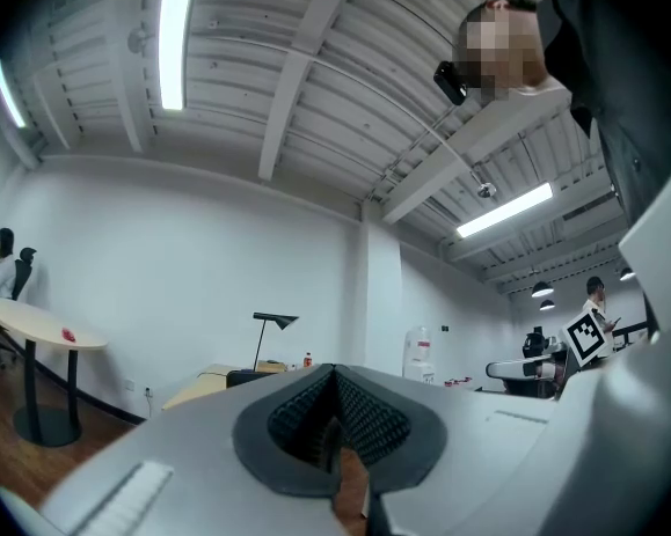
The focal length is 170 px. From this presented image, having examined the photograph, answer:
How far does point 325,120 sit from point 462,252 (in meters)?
3.27

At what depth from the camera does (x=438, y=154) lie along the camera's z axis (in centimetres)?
153.8

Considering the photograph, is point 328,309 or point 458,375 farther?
point 458,375

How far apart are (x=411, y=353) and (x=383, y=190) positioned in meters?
2.21

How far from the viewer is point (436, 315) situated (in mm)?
2621

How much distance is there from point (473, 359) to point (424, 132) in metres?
4.16

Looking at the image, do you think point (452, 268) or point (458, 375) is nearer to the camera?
point (458, 375)

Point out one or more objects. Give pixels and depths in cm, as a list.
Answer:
- desk lamp [282, 321]: 110.0 cm

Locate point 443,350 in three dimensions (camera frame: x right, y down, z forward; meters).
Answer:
(1.830, 1.369, 2.494)

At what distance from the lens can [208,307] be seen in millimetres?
1312

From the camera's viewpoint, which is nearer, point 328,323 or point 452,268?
point 328,323

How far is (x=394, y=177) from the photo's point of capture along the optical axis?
6.650ft

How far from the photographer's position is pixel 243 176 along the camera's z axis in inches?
67.99

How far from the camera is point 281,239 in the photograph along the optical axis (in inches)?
71.68

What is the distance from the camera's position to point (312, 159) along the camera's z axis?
1894mm

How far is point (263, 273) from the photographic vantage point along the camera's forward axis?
1634 mm

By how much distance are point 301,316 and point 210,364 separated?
0.96 meters

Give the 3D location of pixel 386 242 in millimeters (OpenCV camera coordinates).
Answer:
(666, -337, 2223)
